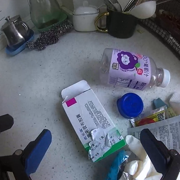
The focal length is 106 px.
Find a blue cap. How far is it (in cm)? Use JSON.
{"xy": [130, 105], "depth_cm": 17.1}
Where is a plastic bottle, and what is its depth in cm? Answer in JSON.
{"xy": [132, 69], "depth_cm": 15.8}
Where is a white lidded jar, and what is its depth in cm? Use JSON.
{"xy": [85, 18], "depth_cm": 22.2}
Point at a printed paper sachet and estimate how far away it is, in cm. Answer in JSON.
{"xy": [166, 133], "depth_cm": 13.3}
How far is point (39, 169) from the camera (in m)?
0.15
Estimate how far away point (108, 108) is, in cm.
18.8
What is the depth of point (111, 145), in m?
0.14
